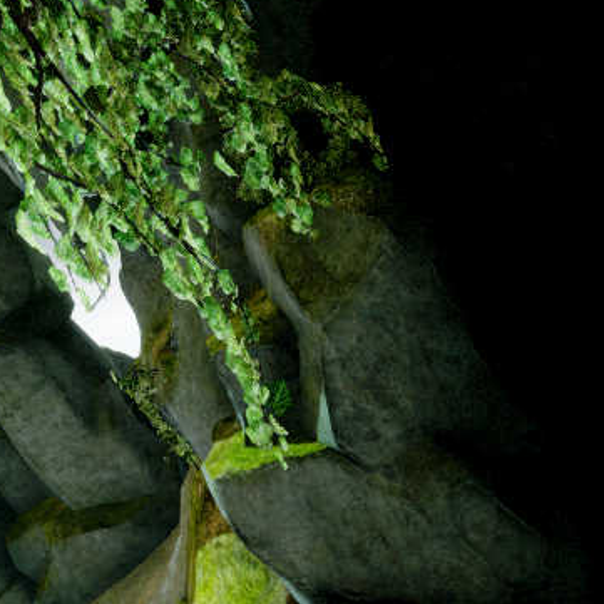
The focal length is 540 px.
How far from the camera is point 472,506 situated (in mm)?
4549

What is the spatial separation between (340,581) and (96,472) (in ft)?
37.1

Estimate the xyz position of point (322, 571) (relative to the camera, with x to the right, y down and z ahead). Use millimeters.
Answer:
(223, 2690, 5145)

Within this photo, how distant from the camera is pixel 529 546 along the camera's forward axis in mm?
4546

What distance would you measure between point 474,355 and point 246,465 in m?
2.46

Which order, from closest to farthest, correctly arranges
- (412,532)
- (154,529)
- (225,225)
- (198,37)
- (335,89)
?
1. (198,37)
2. (412,532)
3. (335,89)
4. (225,225)
5. (154,529)

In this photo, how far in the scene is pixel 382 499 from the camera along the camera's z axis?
4.81m

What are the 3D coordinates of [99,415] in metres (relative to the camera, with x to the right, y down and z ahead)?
(-5.45, 3.20, 15.15)

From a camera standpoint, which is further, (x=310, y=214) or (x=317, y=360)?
(x=317, y=360)

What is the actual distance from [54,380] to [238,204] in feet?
35.5

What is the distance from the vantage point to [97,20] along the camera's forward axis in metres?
3.74

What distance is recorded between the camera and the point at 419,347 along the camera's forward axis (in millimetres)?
4591

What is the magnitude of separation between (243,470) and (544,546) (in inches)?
115

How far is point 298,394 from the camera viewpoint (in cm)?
546

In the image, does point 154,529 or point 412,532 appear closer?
point 412,532

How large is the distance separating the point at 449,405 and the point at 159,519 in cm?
1174

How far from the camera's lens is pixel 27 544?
14961 mm

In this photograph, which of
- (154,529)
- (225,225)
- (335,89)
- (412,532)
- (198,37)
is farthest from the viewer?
(154,529)

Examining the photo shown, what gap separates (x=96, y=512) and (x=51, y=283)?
21.4 feet

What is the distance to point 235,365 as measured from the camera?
309 centimetres

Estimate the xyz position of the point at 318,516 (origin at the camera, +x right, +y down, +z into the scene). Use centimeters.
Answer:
(19, 210, 508)

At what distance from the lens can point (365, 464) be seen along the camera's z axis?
4.85 metres

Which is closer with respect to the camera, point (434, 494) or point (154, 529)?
point (434, 494)
